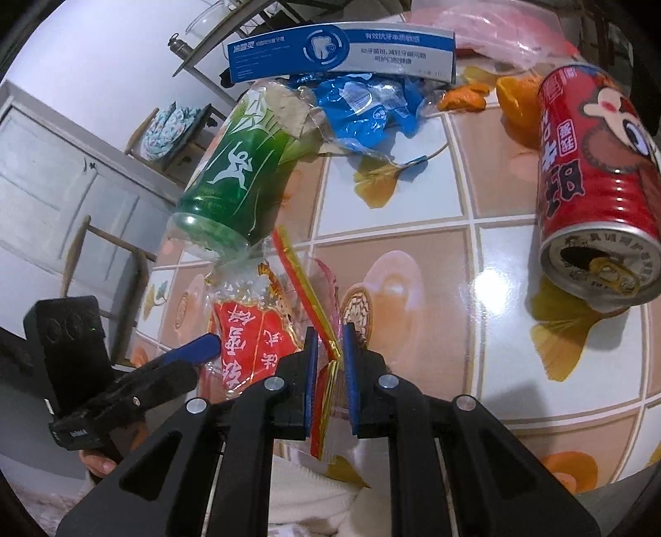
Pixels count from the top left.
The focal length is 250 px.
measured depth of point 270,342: 14.7 cm
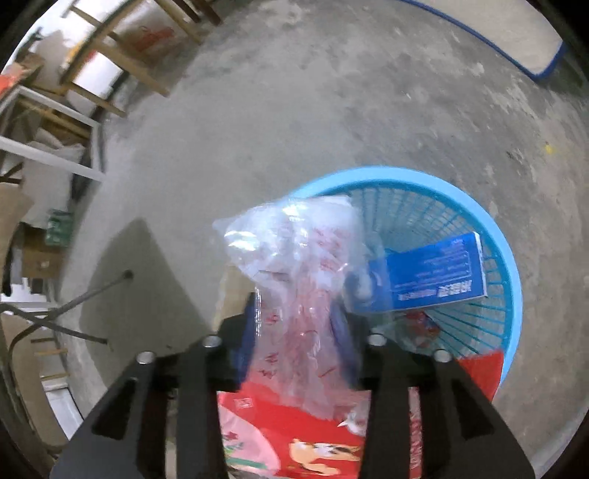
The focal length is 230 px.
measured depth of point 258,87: 44.6 cm
